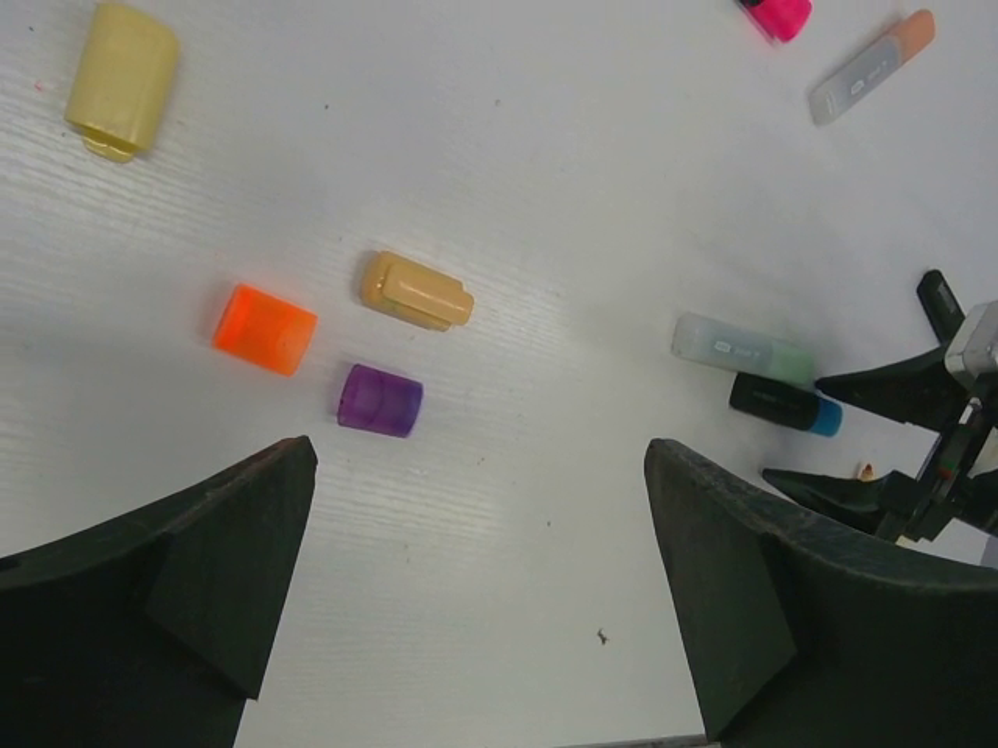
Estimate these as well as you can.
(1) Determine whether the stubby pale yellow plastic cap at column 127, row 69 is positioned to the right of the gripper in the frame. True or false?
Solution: false
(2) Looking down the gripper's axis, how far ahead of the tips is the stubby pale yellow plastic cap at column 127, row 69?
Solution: 0.112m
